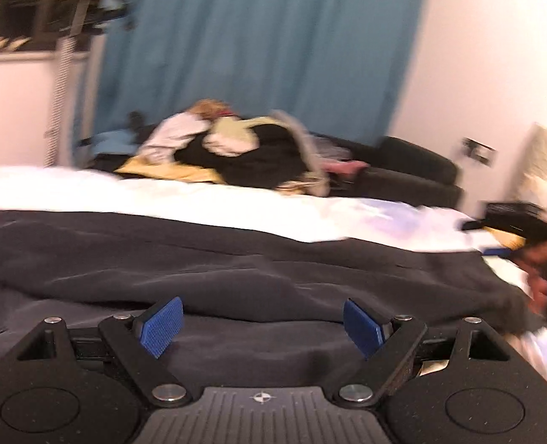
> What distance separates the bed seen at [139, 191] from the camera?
Approx. 17.4 in.
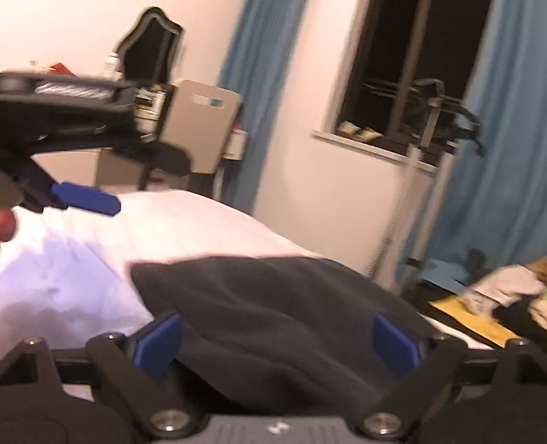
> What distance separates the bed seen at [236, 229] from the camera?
Approx. 25.6 in.
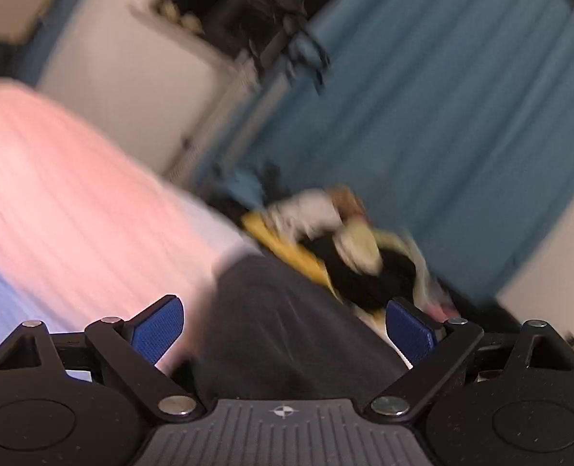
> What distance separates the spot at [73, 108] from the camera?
Approx. 55.5 in.
